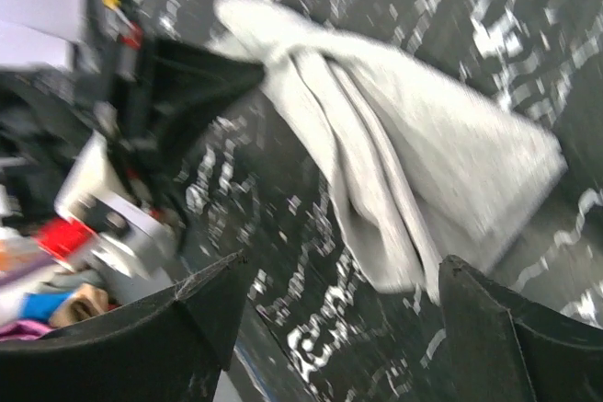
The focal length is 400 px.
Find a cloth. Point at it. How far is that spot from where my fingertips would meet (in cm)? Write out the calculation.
Where the fingertips would meet: at (340, 263), depth ≈ 14.9 cm
Cloth: at (86, 304), depth ≈ 63.9 cm
Ahead = object depth − fingertip depth = 63.9 − 14.9 = 49.0 cm
Right of the fingertips ≈ -43.8 cm
Down from the fingertips ≈ 12.5 cm
Total distance = √(ahead² + right² + down²) = √(49.0² + (-43.8)² + 12.5²) = 66.9 cm
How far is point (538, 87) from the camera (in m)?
0.19
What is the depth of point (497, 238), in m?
0.22
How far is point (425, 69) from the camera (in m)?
0.21
